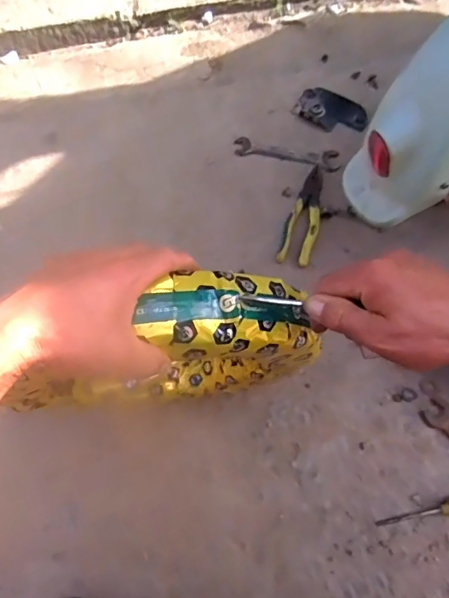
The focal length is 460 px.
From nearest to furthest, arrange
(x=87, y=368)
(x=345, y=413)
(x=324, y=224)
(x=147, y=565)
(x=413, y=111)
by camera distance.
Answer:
(x=87, y=368) < (x=413, y=111) < (x=147, y=565) < (x=345, y=413) < (x=324, y=224)

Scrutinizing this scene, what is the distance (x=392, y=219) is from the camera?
0.562m

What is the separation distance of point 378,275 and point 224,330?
0.390 feet

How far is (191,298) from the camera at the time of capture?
0.353 m

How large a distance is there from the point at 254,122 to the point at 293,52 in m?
0.211

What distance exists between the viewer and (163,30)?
1055 millimetres

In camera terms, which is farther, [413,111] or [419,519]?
[419,519]

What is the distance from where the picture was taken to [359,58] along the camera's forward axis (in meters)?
0.995

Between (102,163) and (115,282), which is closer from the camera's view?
(115,282)

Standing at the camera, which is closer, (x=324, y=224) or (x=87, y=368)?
(x=87, y=368)

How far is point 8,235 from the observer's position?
0.823 meters

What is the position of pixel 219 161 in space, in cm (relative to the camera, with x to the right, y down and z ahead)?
(-1.1, -25.2, 86.6)

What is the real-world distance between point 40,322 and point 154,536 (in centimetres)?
48.1

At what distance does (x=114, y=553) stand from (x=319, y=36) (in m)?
1.076

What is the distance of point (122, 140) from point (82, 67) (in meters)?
0.218

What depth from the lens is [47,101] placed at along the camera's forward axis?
35.98 inches

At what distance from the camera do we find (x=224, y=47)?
3.294 feet

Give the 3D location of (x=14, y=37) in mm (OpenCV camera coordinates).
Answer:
(-463, -571, 1011)

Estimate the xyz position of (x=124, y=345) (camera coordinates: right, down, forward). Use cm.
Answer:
(-7.0, 3.3, 31.4)

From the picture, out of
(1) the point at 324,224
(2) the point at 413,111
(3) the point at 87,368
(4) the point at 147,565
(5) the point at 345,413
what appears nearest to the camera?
(3) the point at 87,368

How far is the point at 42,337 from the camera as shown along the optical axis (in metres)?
0.283

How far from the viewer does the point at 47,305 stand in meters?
0.288

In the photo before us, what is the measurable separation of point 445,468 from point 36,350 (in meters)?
0.618
